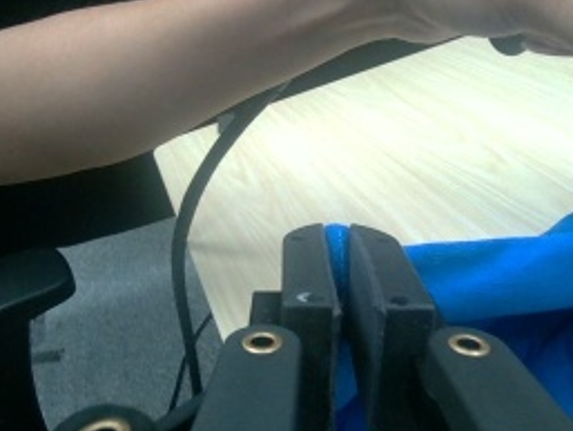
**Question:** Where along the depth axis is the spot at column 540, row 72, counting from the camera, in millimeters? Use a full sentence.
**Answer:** From the lens, the spot at column 540, row 72 is about 497 mm away.

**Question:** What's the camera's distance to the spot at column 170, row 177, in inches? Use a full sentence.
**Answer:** The z-distance from the camera to the spot at column 170, row 177 is 18.9 in.

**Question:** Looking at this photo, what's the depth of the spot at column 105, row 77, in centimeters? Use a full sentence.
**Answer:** Relative to the camera, the spot at column 105, row 77 sits at a depth of 26.1 cm.

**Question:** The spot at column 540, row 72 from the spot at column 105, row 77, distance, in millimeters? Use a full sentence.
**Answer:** The straight-line distance between the spot at column 540, row 72 and the spot at column 105, row 77 is 435 mm.

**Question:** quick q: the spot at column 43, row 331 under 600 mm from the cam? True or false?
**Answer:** False

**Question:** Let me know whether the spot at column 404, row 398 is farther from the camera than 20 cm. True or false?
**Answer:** False

